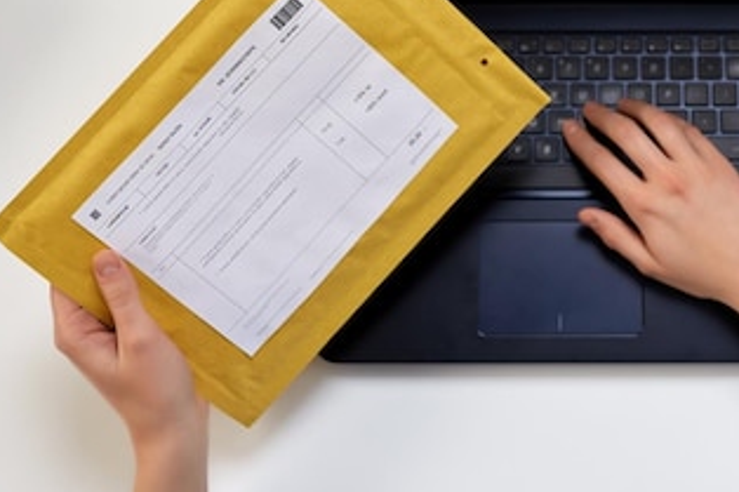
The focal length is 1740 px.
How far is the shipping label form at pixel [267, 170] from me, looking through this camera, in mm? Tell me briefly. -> 972 mm from the camera.
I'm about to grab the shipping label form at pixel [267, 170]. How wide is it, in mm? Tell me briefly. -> 125 mm wide.
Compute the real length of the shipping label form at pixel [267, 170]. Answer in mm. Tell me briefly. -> close to 177 mm
